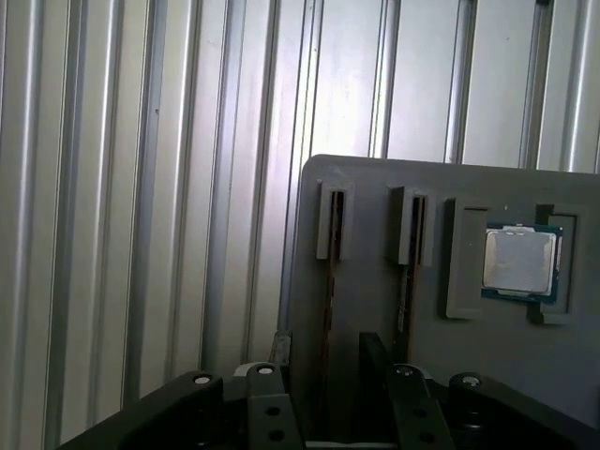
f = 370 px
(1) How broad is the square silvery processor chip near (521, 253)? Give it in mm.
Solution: That'd be about 34mm.
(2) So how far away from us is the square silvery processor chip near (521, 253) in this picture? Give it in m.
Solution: The square silvery processor chip near (521, 253) sits about 0.175m away.
